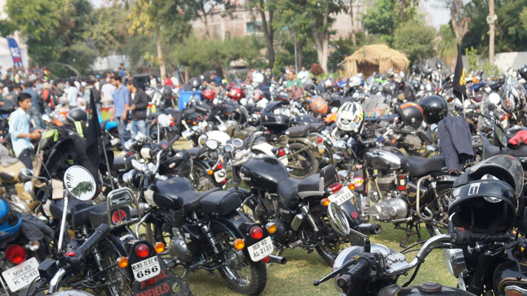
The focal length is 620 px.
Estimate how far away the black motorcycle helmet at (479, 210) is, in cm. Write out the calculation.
Endpoints: (448, 206), (517, 206)
Actual span ≈ 33.2 cm
Span in pixels = 517 - 448 = 69 px
Depth = focal length × actual span / span in pixels = 620 × 33.2 / 69 = 298.3 cm
